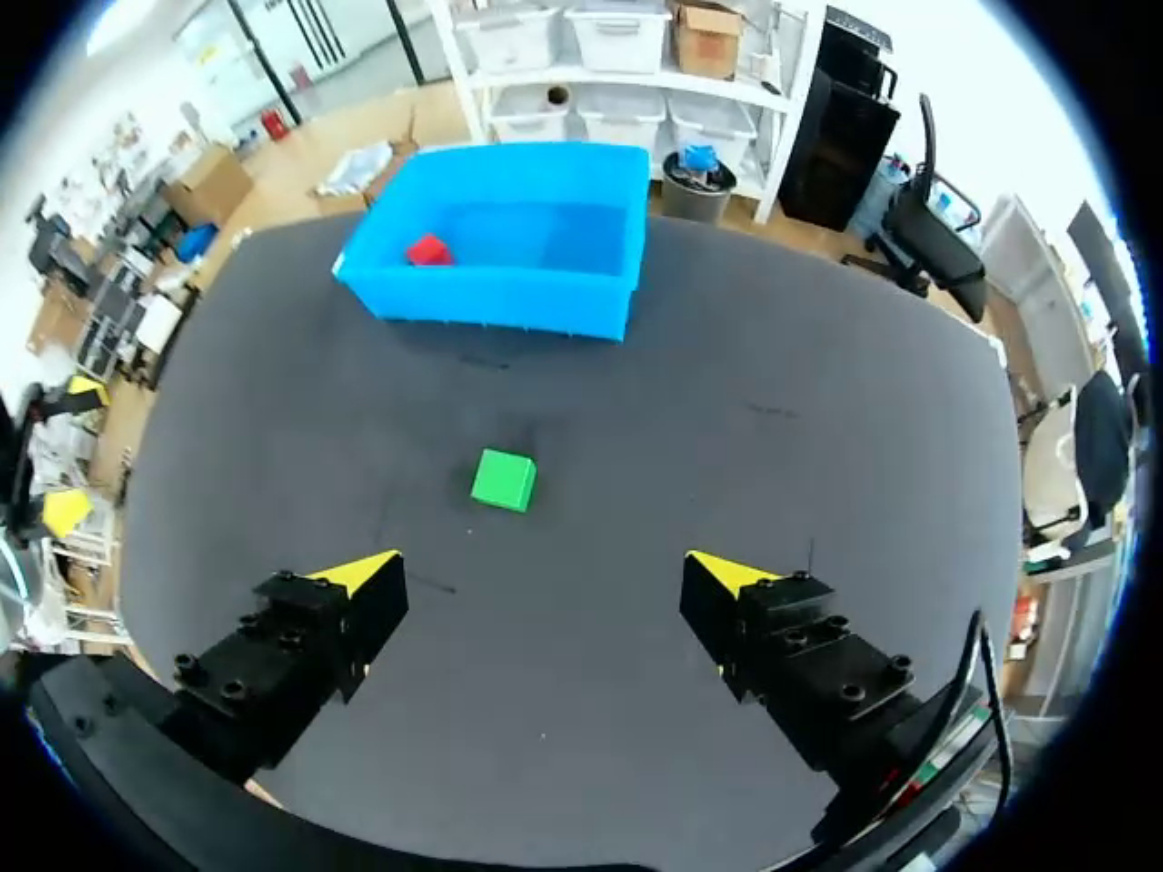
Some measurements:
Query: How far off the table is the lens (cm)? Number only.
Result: 24.0
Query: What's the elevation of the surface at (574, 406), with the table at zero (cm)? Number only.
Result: 0.0
